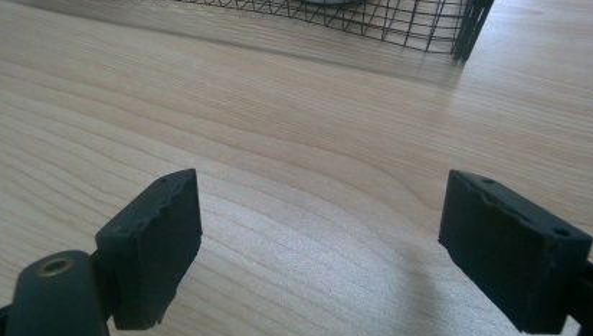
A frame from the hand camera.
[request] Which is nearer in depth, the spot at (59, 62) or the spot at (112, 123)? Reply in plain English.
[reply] Of the spot at (112, 123) and the spot at (59, 62), the one nearer the lens is the spot at (112, 123).
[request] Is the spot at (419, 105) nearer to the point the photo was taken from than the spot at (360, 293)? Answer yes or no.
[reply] No
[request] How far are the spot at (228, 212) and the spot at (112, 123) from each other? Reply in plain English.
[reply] A straight line from the spot at (228, 212) to the spot at (112, 123) would be 9.2cm long.
